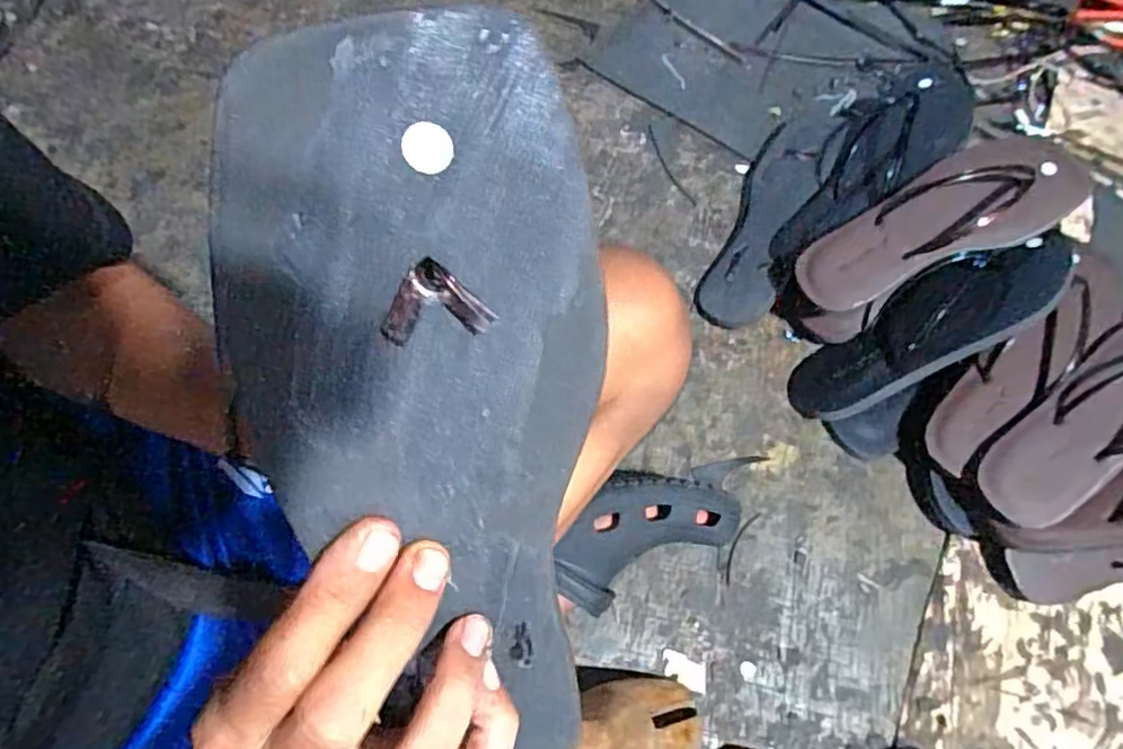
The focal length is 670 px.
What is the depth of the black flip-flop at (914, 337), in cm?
59.1
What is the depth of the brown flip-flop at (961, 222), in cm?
58.4
